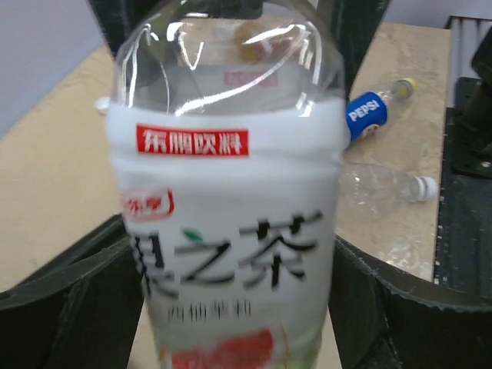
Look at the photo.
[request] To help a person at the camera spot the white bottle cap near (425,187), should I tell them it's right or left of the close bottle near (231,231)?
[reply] right
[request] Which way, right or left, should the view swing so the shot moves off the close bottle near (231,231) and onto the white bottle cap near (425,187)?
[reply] right
